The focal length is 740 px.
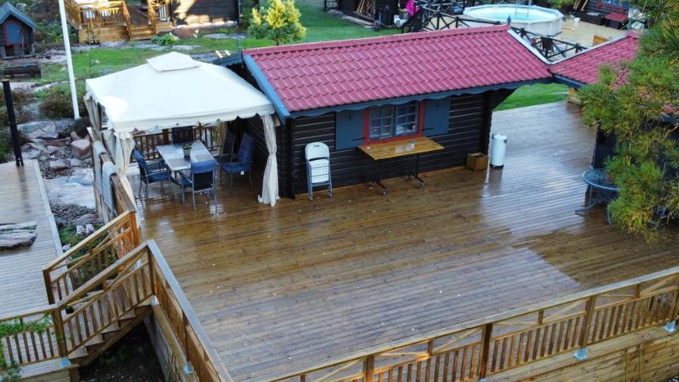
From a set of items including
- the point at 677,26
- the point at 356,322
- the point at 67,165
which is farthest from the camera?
the point at 67,165

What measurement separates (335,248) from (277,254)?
852 millimetres

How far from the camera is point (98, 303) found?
9.22m

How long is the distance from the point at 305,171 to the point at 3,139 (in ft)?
27.8

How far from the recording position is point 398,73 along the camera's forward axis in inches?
487

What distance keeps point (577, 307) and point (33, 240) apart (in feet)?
27.3

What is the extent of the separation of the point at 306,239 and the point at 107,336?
3.21m

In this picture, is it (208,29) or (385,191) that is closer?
(385,191)

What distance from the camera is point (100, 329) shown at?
912cm

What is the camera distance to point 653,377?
31.3 ft

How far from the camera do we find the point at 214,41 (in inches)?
1099

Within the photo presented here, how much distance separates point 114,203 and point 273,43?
46.2ft

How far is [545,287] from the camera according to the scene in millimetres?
9829

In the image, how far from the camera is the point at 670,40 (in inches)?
235

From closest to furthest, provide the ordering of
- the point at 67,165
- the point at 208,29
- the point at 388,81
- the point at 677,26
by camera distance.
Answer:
the point at 677,26 < the point at 388,81 < the point at 67,165 < the point at 208,29

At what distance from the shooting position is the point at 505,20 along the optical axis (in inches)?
980

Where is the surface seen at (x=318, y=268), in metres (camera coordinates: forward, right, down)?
(10.19, -0.29, 1.07)

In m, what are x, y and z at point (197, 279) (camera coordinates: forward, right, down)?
(9.80, -1.91, 1.20)

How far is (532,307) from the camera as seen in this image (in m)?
8.07

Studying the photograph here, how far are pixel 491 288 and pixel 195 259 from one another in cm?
409

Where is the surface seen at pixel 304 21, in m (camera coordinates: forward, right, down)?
(32.87, -1.58, -7.51)

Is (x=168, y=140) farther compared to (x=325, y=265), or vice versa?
(x=168, y=140)

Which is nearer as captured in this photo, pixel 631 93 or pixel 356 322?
pixel 631 93
